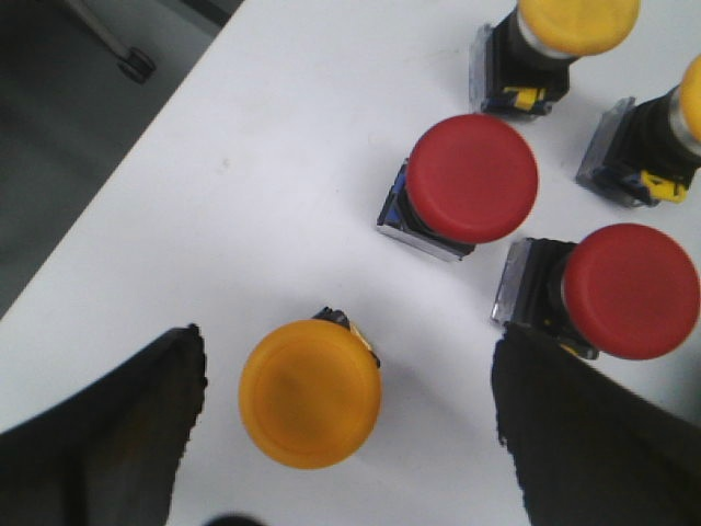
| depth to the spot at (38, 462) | 6 cm |
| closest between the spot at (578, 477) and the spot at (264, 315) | the spot at (578, 477) |
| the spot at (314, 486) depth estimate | 21 cm |
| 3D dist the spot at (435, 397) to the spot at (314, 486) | 6 cm |
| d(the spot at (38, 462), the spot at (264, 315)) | 16 cm |
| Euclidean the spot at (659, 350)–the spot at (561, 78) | 10 cm |
